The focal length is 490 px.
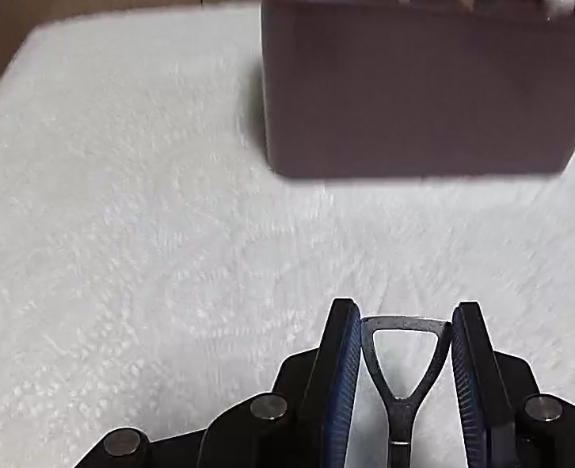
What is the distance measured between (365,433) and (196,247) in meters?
0.11

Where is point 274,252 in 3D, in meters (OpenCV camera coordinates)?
(-0.006, 0.009, 0.227)

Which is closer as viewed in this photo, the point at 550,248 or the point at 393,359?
the point at 393,359

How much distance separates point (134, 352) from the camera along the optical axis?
195 mm

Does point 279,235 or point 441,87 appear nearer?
point 441,87

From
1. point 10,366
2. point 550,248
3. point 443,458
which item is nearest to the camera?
point 443,458

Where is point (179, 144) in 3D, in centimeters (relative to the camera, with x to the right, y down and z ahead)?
(-6.4, -5.0, 27.6)

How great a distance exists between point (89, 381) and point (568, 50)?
0.26 m

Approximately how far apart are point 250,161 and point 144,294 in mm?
97

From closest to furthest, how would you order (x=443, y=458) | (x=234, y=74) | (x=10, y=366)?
(x=443, y=458) < (x=10, y=366) < (x=234, y=74)

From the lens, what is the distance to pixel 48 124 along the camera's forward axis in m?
0.29

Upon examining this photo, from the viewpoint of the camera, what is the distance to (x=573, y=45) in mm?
187

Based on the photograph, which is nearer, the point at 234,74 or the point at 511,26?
the point at 511,26

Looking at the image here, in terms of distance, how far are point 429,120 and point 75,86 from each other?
0.25 metres

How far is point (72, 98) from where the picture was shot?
308 mm

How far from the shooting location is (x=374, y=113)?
0.22m

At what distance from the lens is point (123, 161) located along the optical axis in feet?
0.88

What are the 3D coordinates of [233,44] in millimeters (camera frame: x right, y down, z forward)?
(-46, -142, 351)

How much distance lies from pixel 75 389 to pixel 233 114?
0.606 ft

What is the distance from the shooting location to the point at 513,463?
6.2 centimetres

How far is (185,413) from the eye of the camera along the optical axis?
17.8cm

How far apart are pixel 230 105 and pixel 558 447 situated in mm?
277

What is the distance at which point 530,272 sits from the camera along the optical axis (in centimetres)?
21.5
